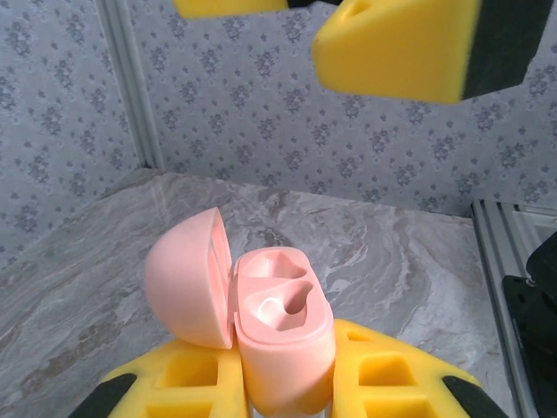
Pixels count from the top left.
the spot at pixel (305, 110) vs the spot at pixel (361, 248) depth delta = 5 in
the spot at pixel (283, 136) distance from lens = 29 in
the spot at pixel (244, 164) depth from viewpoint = 31 in
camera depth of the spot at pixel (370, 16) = 3 in
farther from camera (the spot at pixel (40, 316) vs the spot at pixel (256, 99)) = the spot at pixel (256, 99)
